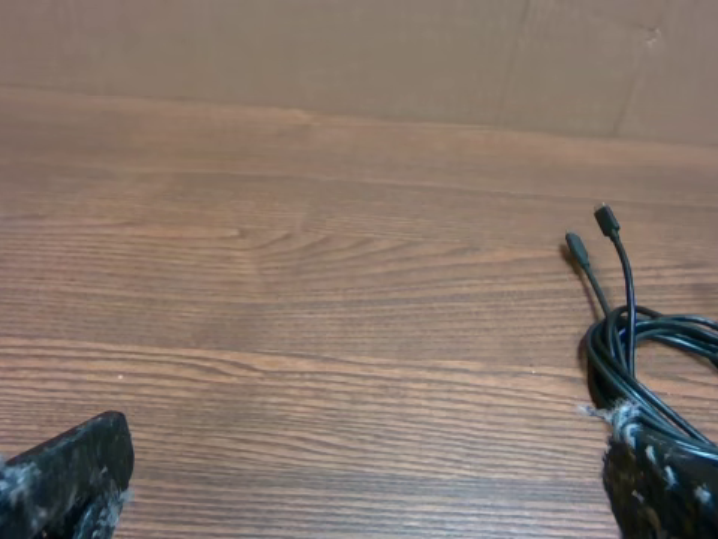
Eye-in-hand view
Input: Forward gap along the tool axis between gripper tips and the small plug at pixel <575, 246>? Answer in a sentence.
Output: Moving straight along its axis, the tool tip reaches the level of the small plug at pixel <575, 246> after 277 mm.
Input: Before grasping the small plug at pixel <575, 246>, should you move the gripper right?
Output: yep
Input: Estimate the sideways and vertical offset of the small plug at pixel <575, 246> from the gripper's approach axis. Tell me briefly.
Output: Shift 155 mm to the right and 77 mm down.
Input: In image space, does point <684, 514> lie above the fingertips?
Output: Nope.
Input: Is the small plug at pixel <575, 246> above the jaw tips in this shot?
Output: Yep.
